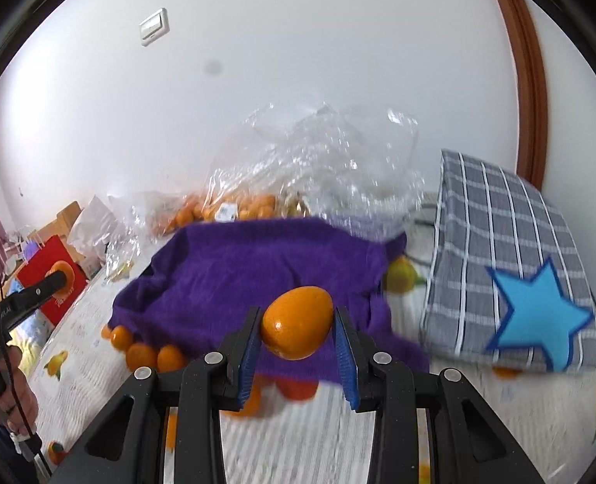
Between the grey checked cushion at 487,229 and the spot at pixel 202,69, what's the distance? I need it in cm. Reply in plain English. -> Roughly 60 centimetres.
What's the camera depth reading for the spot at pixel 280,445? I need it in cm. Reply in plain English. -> Looks like 14 centimetres.
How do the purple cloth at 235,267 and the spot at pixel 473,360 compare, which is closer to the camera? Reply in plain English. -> The spot at pixel 473,360, I think.
